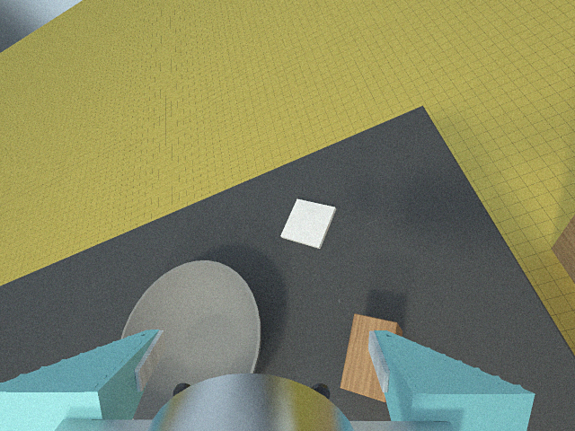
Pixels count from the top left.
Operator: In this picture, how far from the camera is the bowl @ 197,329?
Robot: 1.4ft
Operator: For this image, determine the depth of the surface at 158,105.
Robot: 7.6ft
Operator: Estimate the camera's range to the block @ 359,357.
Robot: 1.0ft
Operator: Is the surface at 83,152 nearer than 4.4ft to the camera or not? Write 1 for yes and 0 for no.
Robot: 0
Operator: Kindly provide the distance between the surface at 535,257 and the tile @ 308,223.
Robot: 3.3ft
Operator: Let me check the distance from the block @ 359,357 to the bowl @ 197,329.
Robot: 0.7ft
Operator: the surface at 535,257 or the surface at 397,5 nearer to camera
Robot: The surface at 535,257
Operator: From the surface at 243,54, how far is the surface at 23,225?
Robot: 6.0ft
